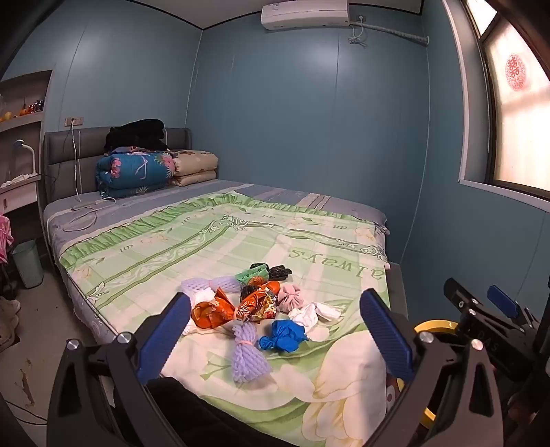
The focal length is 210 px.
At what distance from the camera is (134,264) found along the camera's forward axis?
55.4 centimetres

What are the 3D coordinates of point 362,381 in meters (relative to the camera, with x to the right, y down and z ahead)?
(0.155, 0.261, 0.282)

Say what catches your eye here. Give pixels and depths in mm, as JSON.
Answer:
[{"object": "matt cotton-like sheet", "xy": [240, 241], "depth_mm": 800}, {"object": "orange wrapper", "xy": [239, 311], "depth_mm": 372}, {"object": "lilac sleeve", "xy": [245, 358], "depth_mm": 287}, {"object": "blue glove", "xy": [283, 339], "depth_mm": 342}]

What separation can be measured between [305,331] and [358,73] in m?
2.02

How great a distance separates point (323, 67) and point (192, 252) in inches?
76.51

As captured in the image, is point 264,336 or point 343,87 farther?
point 343,87

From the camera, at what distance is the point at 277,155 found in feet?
6.45

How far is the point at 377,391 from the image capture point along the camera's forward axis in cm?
26.3

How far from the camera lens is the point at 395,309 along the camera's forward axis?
3.745 feet

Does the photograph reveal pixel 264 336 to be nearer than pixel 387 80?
Yes

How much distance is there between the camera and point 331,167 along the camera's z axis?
69.97 inches

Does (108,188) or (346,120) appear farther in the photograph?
(346,120)

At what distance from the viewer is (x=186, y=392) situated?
0.22 meters

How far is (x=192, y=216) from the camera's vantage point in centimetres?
100.2

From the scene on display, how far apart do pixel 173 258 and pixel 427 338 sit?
69.4 centimetres

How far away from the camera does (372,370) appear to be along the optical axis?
302 mm

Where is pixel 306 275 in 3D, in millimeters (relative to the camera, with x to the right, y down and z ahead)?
(92, 124, 616)

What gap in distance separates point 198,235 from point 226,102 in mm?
1917
